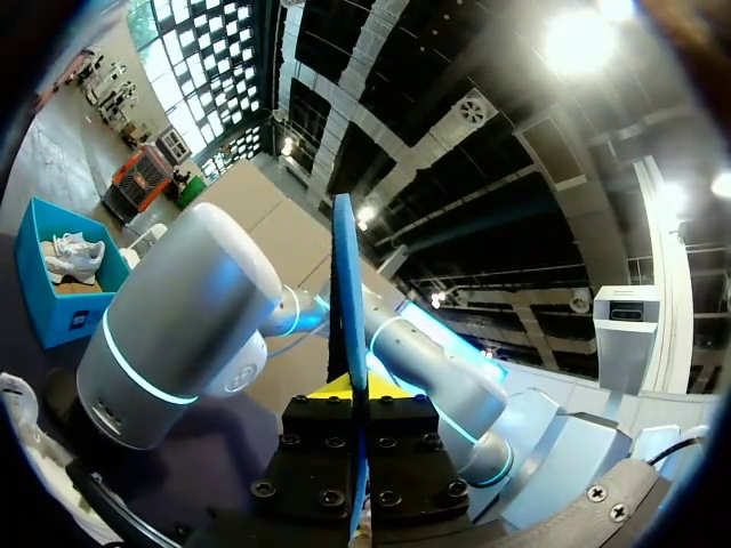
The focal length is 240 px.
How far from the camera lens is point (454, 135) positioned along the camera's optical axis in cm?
427.5

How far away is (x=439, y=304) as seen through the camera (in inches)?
344.57

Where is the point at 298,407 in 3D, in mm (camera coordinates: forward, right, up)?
(79, -24, -47)

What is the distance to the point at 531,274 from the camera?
5163mm

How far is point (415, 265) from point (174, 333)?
831.4 cm

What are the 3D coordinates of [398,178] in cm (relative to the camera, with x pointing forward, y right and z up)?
(605.6, 93.1, 271.8)

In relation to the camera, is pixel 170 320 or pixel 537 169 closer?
pixel 170 320

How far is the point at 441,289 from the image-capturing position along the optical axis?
8.181m

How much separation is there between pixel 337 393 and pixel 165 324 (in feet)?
0.327

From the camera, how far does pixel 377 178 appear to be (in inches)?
258.43

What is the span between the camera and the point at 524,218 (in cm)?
447.3

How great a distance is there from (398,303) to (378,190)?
5449 mm

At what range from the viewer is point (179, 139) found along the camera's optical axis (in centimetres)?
215.4

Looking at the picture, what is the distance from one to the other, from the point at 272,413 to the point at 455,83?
5.594 m

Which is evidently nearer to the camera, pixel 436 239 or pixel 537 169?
pixel 537 169

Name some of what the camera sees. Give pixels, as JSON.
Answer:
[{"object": "blue insole", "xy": [345, 275]}]

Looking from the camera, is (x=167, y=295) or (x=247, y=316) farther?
(x=247, y=316)

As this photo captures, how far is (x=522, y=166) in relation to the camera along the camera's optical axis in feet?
12.513
